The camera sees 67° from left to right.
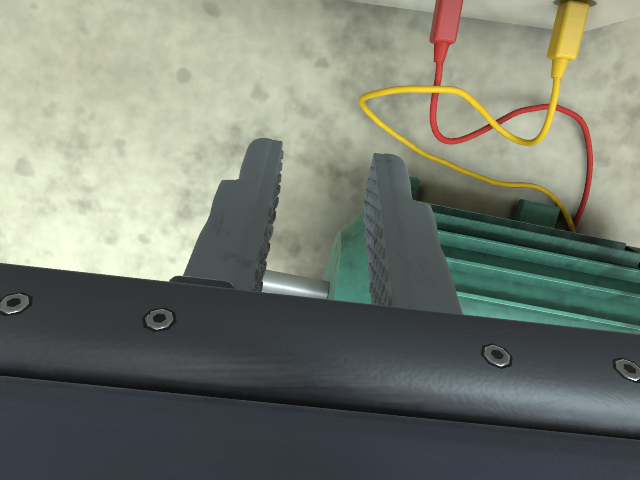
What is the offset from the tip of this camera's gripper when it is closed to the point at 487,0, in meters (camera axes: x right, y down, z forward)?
(0.098, -0.120, 0.128)

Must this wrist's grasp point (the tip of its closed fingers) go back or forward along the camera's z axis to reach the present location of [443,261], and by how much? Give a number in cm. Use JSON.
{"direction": "back", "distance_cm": 4.9}

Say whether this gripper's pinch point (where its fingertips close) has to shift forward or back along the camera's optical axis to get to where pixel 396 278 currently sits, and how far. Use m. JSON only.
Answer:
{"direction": "back", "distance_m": 0.056}

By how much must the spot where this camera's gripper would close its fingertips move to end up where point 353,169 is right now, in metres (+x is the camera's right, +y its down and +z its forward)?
(0.024, -0.031, 0.207)

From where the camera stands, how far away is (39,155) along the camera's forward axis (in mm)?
362

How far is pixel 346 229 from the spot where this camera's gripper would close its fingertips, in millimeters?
137

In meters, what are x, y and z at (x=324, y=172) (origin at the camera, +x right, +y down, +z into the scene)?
(0.003, -0.051, 0.369)

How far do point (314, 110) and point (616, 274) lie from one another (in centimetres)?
22.2

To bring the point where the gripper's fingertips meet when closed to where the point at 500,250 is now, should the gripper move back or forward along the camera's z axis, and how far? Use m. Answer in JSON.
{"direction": "forward", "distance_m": 0.107}

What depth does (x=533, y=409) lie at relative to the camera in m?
0.066

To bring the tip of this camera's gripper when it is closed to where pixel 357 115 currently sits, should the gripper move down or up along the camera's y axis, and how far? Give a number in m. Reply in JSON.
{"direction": "up", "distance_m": 0.069}

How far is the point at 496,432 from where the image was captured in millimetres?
63

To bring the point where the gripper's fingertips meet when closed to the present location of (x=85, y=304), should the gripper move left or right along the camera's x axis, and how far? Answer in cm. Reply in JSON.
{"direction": "left", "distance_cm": 3.6}

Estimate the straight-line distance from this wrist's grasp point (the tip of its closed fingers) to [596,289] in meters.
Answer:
0.182

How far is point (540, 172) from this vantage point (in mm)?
373

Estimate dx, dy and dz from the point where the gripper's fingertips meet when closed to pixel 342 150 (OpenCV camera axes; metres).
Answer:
(0.015, -0.045, 0.203)

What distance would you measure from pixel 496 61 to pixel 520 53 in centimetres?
1.8

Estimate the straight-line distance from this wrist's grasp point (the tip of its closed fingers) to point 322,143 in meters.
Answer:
0.208

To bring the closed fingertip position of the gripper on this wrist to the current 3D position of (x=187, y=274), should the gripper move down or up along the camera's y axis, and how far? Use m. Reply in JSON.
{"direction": "down", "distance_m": 0.029}

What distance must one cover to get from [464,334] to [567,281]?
8.38 inches
